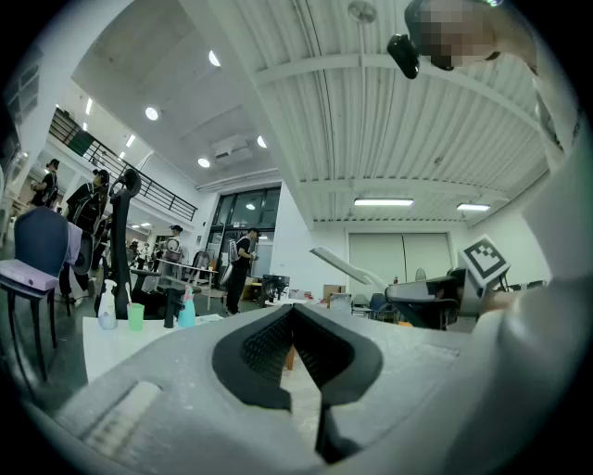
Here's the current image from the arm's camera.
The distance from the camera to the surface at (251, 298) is 384.2 centimeters.
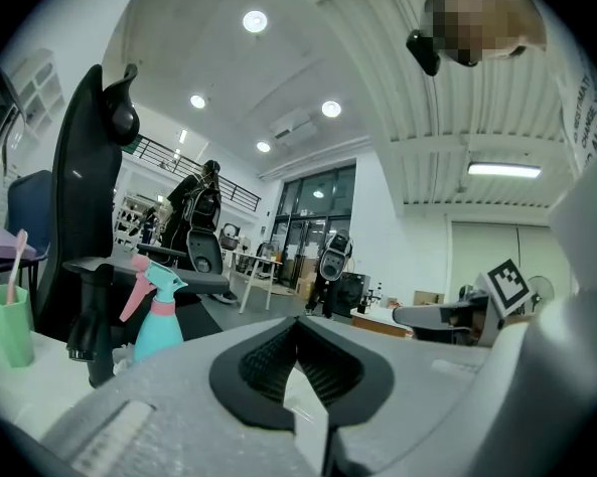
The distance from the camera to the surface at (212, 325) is 41.0 centimeters.
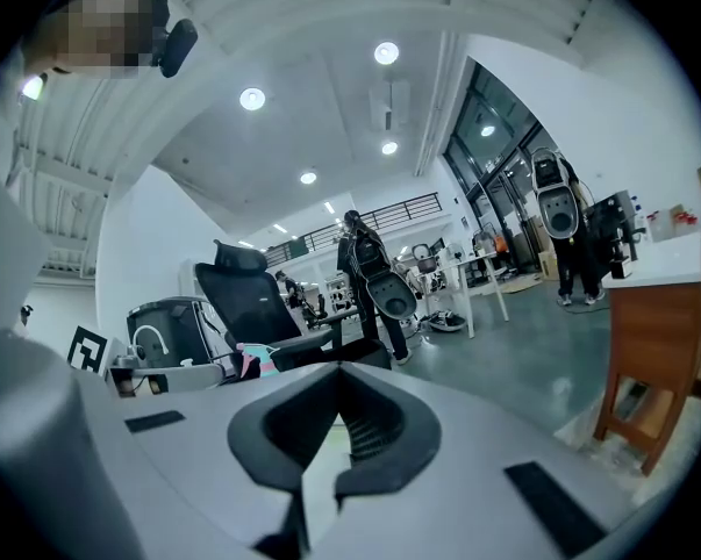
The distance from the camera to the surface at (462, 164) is 399.3 centimeters.
